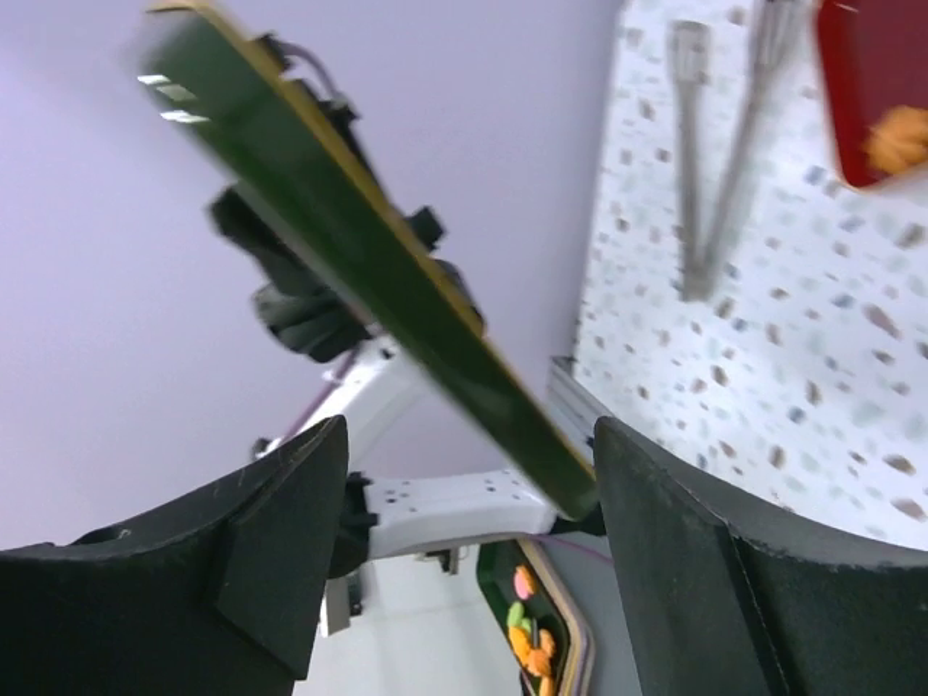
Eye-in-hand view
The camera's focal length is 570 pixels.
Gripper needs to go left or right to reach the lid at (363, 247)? Confirmed: left.
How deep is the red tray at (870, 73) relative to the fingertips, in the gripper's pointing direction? 13.0 in.
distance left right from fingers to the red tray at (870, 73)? About 11.1 in to the right.
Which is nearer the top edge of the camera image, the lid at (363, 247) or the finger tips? The lid at (363, 247) is nearer the top of the camera image than the finger tips.
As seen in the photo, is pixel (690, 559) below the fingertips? Yes.
